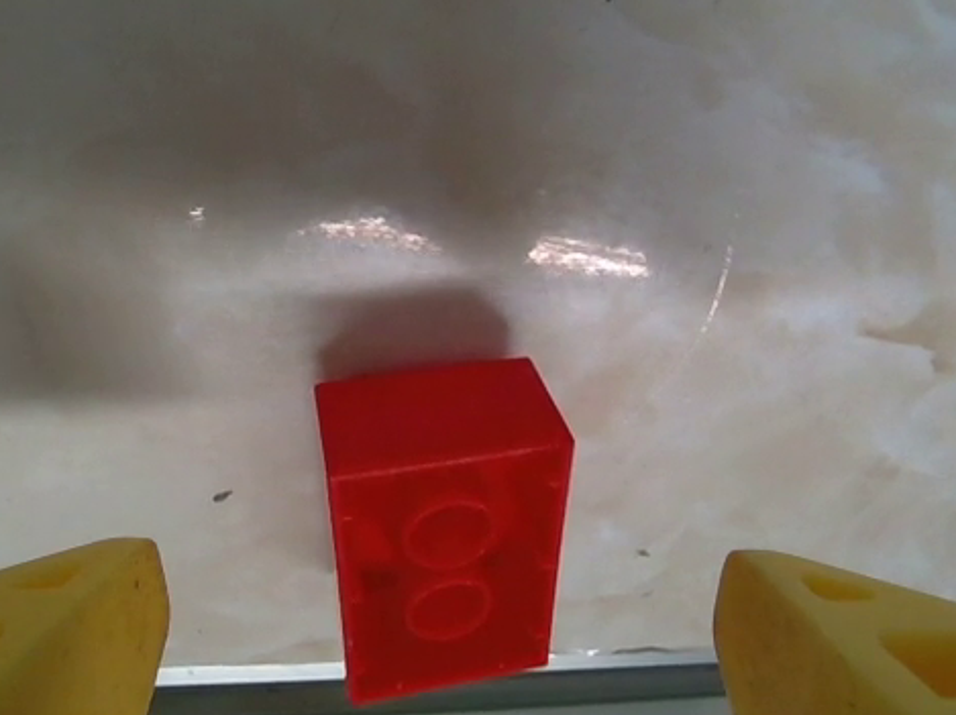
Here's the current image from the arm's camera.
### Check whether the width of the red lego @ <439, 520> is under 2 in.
yes

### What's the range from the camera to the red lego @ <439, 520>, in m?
0.106 m

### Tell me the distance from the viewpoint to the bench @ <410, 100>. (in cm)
9.9 cm

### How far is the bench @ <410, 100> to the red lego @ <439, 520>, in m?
0.054 m

